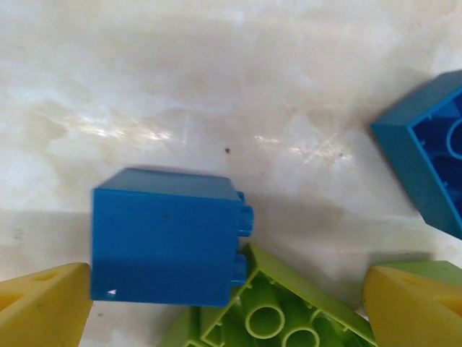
Input: If a horizontal line sweeps up the photo from its bottom edge, which would it touch first, the green lego seen at (278, 310) or the blue brick seen at (169, 228)?
A) the blue brick B) the green lego
Output: B)
Input: Suppose the green lego seen at (278, 310) was accidentally set down in the blue brick seen at (169, 228)'s spot. To return it, should it go right or left in this view?
A) right B) left
Output: A)
Input: Pulling a string tight with the green lego seen at (278, 310) as the anchor and the blue brick seen at (169, 228) as the far end, which way does it stretch in the image, right or left?
A) left B) right
Output: A)
Input: If the image is read out row by row starting from the top, is the green lego seen at (278, 310) reached before the blue brick seen at (169, 228)?
A) yes B) no
Output: B)
